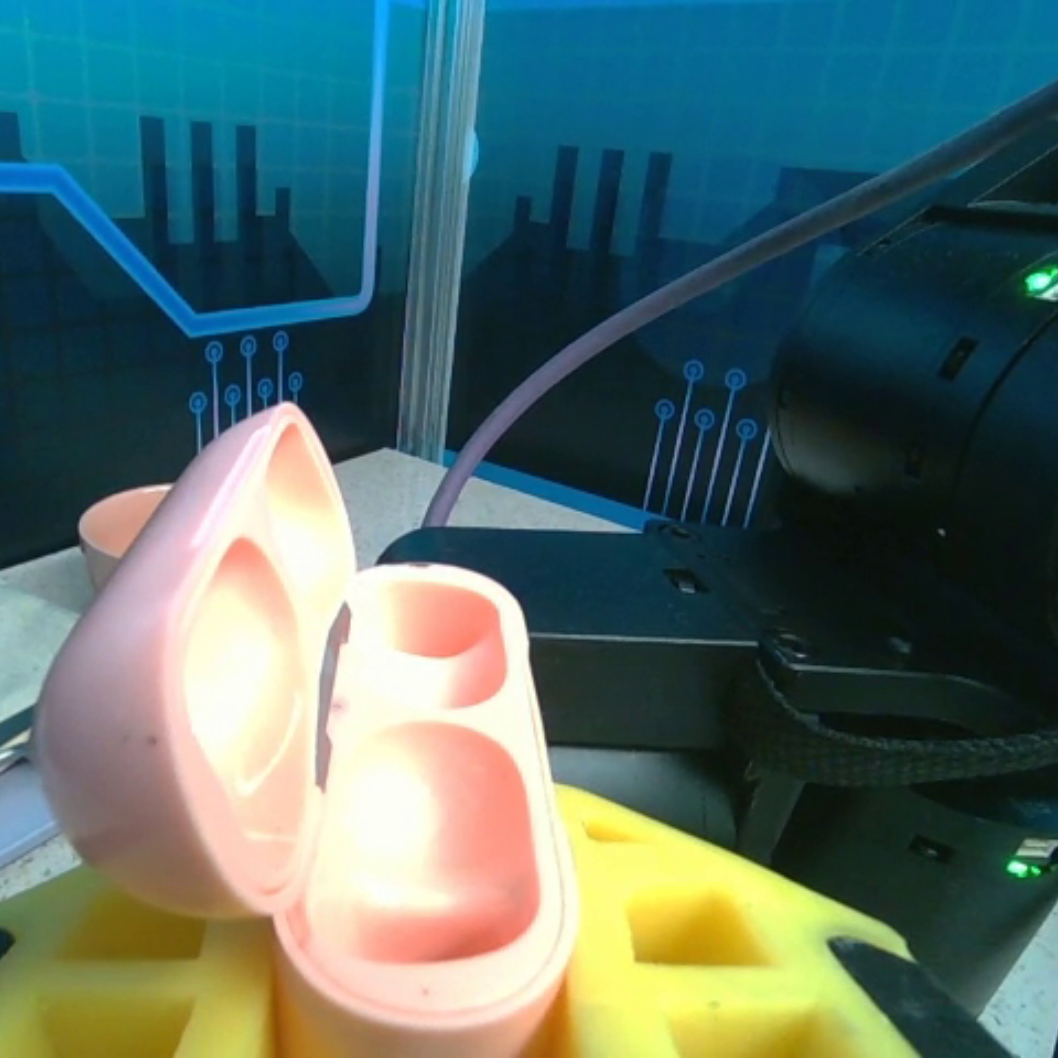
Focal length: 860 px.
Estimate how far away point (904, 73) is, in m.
0.586
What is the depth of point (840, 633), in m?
0.123
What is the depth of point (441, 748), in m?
0.074
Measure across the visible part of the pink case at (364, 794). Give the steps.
True size ≈ 3.9 cm
Opposite edges: (115, 574), (564, 971)
Apparent size = √((564 - 115)² + (971 - 574)²) = 599 px
